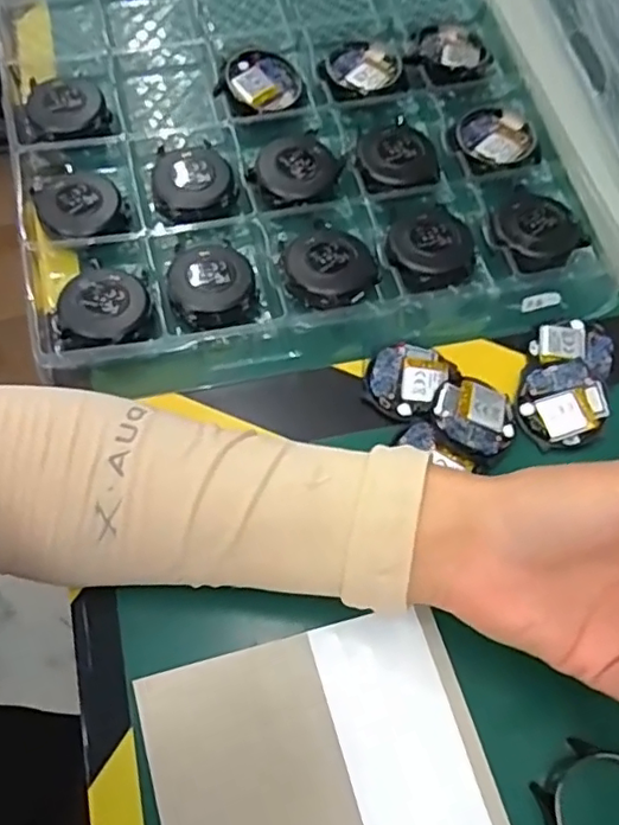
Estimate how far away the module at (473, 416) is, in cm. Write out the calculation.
Endpoints: (437, 395), (511, 444)
Actual size ≈ 4.1 cm
Size in the image = sqrt((511 - 437)^2 + (444 - 395)^2) = 89 px
Focal length ≈ 670 px
Depth = focal length * actual size / size in the image = 670 * 4.1 / 89 = 30.9 cm
